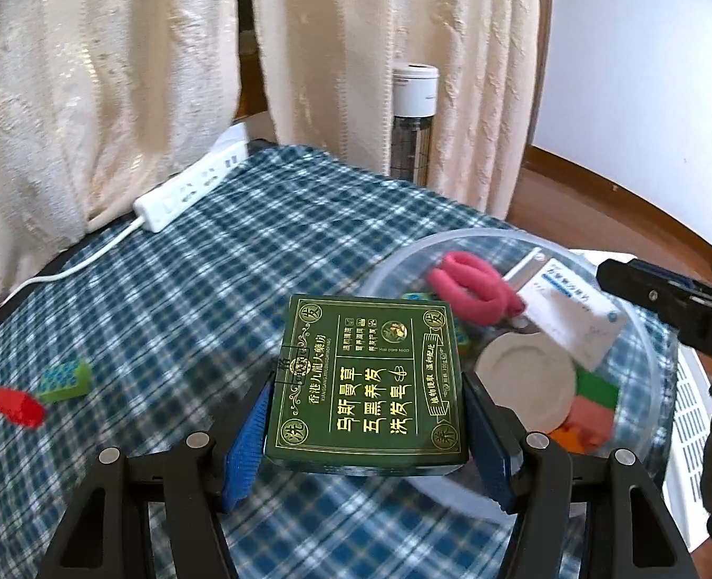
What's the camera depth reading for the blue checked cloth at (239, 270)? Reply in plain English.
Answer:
28.2 centimeters, roughly.
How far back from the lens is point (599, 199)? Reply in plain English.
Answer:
Roughly 182.7 centimeters.
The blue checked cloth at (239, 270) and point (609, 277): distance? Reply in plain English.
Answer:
It's about 28.9 centimeters.
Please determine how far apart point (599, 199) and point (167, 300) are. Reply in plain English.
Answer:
About 259.5 centimeters, straight-line.
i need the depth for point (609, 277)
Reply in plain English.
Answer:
Point (609, 277) sits about 15.3 centimeters away.
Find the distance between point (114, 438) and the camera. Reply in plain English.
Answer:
Estimated at 16.7 centimeters.
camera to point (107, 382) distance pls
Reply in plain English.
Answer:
20.0 centimeters from the camera.
